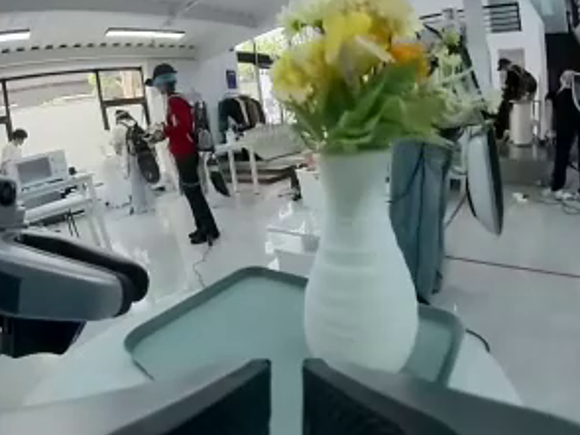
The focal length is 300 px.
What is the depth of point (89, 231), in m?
3.134
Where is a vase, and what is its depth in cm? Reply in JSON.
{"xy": [360, 272], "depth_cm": 21.7}
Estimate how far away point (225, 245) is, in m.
2.511
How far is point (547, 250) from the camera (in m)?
1.546
